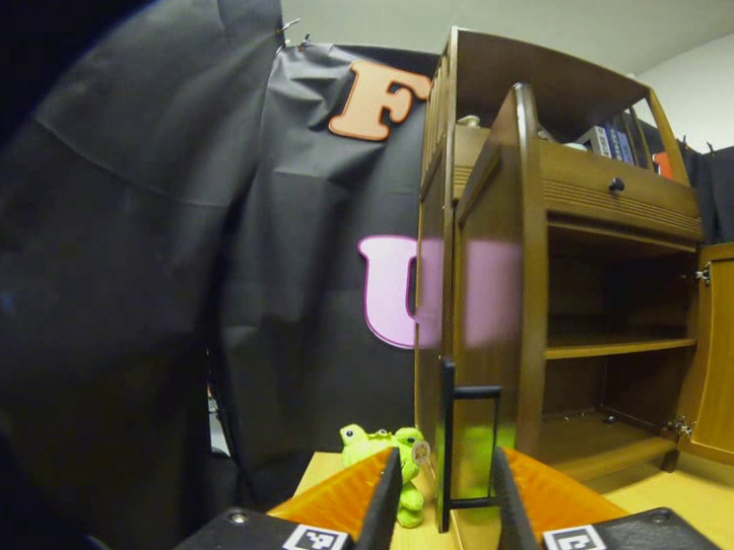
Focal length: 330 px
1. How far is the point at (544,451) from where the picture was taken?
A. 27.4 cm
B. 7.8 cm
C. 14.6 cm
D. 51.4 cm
D.
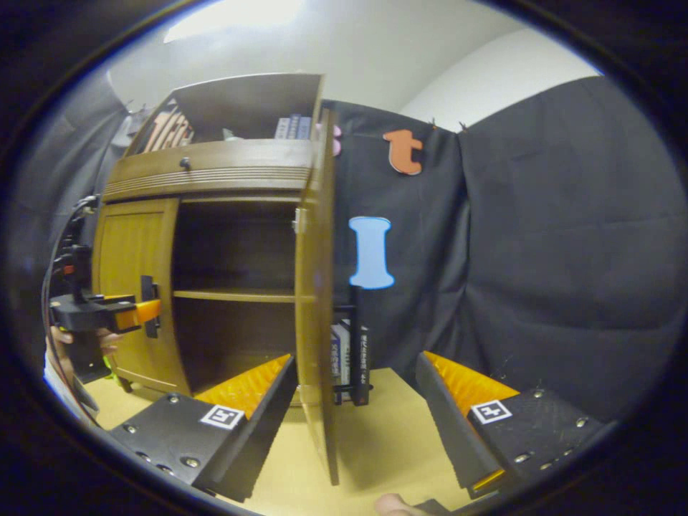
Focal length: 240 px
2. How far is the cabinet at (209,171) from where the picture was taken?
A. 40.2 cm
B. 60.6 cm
A.
